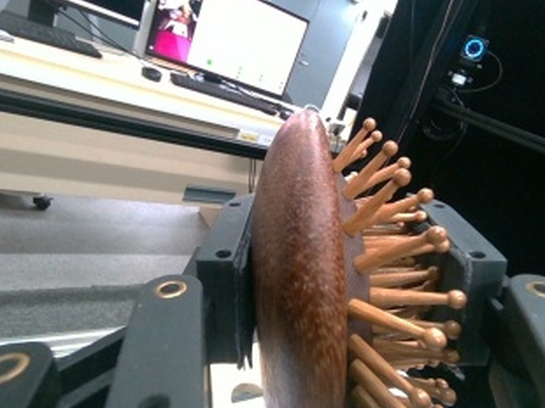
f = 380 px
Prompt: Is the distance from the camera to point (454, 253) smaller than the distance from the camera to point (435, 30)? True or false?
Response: true

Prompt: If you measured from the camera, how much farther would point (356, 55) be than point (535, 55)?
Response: approximately 10.2 ft

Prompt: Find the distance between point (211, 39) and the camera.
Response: approximately 5.1 ft

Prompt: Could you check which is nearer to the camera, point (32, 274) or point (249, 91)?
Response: point (32, 274)

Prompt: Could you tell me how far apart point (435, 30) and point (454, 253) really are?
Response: approximately 4.3 ft

